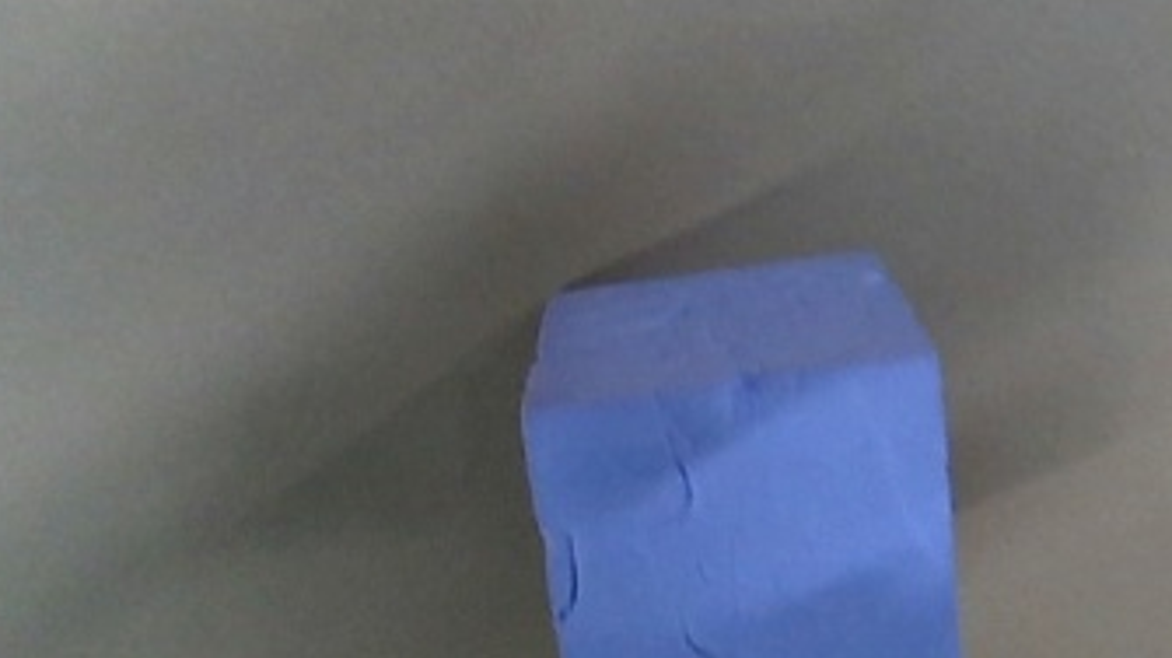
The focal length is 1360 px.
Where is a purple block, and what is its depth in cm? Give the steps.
Pixel: (729, 425)
Edges: (544, 532), (946, 478)
Size in the image = sqrt((946 - 544)^2 + (532 - 478)^2) = 406 px
Actual size: about 5.7 cm
Distance = focal length * actual size / size in the image = 1360 * 5.7 / 406 = 19.1 cm
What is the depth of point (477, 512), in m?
0.253
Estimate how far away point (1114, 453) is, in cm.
26.1
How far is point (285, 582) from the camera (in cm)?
25.3
